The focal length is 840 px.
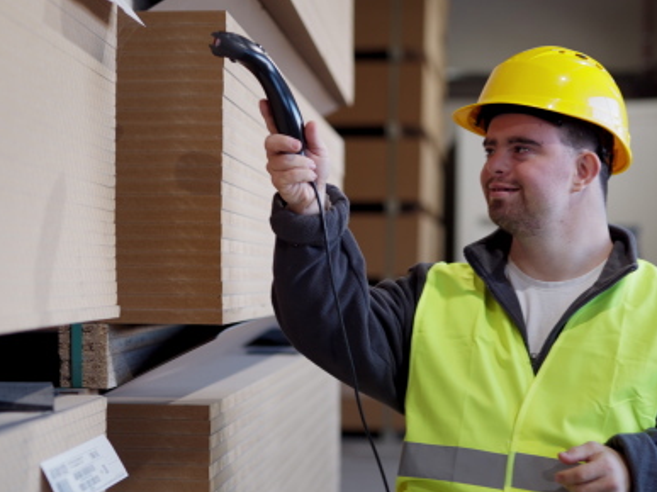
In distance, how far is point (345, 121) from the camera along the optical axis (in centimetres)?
590

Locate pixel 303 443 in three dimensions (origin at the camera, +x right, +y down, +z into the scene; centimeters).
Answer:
(-8, 61, 261)

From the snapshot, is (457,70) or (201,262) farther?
(457,70)

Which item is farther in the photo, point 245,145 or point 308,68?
point 308,68

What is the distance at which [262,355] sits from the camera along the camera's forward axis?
8.59 ft

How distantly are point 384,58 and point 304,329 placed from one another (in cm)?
468

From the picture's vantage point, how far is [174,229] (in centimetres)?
146

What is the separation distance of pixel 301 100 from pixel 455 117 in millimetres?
438

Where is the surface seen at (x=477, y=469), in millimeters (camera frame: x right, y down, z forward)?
(294, 439, 1642)

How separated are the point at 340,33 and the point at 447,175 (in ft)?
20.0

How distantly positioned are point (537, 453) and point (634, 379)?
0.25 meters

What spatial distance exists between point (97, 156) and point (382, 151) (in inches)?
186

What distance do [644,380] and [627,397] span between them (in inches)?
1.9

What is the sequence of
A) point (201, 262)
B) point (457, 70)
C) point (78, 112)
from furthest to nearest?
point (457, 70) > point (201, 262) > point (78, 112)

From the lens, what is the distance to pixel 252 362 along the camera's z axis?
2410mm

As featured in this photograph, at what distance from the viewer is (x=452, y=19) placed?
8963mm

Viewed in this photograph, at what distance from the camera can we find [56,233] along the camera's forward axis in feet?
3.45

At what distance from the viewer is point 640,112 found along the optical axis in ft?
23.2

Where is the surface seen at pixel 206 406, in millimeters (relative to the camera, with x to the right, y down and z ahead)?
(-224, 295, 1556)

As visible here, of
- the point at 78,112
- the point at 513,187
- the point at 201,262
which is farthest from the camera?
the point at 513,187

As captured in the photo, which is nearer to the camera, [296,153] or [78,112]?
[78,112]

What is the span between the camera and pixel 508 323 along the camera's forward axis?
176 cm

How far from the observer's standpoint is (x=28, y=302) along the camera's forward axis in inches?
38.4
